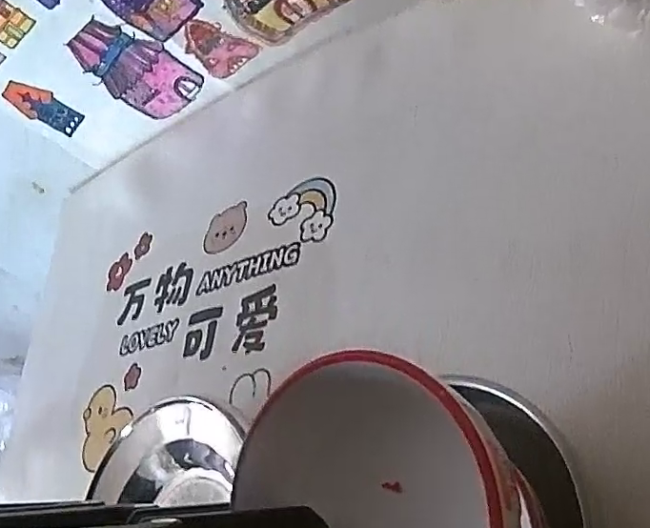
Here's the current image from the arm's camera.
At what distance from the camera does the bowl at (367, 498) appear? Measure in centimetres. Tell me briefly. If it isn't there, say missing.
About 17.4 cm.
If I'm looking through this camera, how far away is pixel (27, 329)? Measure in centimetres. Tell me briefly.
Approximately 100.9 cm.
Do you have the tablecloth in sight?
no
